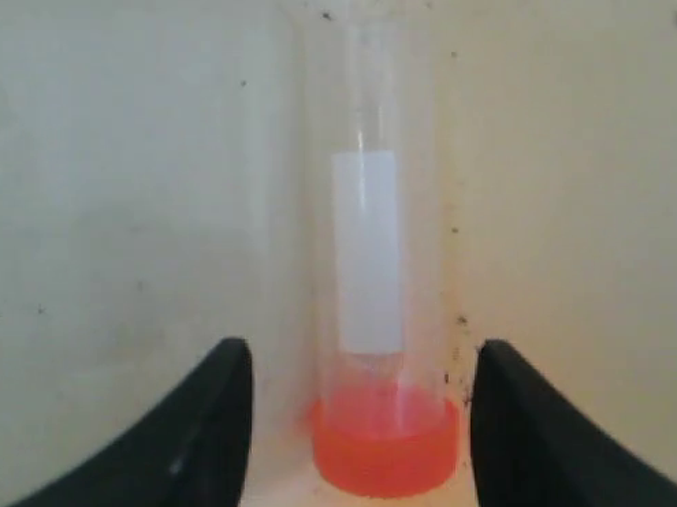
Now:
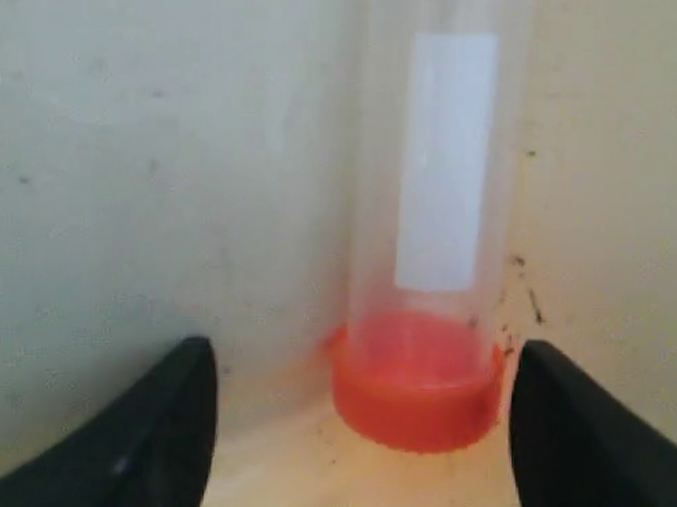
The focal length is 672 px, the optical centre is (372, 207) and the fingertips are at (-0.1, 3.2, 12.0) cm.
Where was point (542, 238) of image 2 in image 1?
[475, 296]
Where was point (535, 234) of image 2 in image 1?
[469, 294]
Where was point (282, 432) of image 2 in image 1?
[281, 489]
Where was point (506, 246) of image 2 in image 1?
[446, 309]
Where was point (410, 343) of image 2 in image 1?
[379, 400]
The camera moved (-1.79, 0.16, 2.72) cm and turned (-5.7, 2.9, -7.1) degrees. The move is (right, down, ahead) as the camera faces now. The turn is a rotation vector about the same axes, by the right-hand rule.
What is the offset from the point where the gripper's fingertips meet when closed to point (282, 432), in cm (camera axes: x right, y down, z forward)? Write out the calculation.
Same point in image 1: (281, 489)
Lens distortion: small
Without the rotation = (281, 489) rotated by (5.7, -2.9, 7.1) degrees = (221, 401)
Disparity in x = 221 − 282 = -61 px
Pixels from centre = 221 − 372 = -151 px
Depth = (focal length × move right − pixels from centre × move ahead) / disparity = (672 × (-1.79) − (-151) × 2.72) / (-61) = (-1202.88 − (-410.72)) / (-61) = -792.16 / (-61) = 13.0 cm
Right of the camera = (x − centre x) × depth / focal length = (282 − 372) × 13.0 / 672 = -1.7 cm
Down from the camera = (y − centre y) × depth / focal length = (432 − 207) × 13.0 / 672 = 4.4 cm
From the fingertips = (right, down, depth) − fingertips = (-1.7, 4.4, 13.0) − (-0.1, 3.2, 12.0) = (-1.6, 1.2, 1.0) cm
Between the fingers? maybe
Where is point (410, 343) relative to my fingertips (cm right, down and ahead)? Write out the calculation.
Same point in image 1: (379, 400)
Lens distortion: small
Without the rotation = (379, 400) rotated by (5.7, -2.9, 7.1) degrees = (326, 327)
Disparity in x = 326 − 410 = -84 px
Pixels from centre = 326 − 372 = -46 px
Depth = (focal length × move right − pixels from centre × move ahead) / disparity = (672 × (-1.79) − (-46) × 2.72) / (-84) = (-1202.88 − (-125.12)) / (-84) = -1077.76 / (-84) = 12.8 cm
Right of the camera = (x − centre x) × depth / focal length = (410 − 372) × 12.8 / 672 = 0.7 cm
Down from the camera = (y − centre y) × depth / focal length = (343 − 207) × 12.8 / 672 = 2.6 cm
From the fingertips = (right, down, depth) − fingertips = (0.7, 2.6, 12.8) − (-0.1, 3.2, 12.0) = (0.8, -0.6, 0.8) cm
Between the fingers? maybe
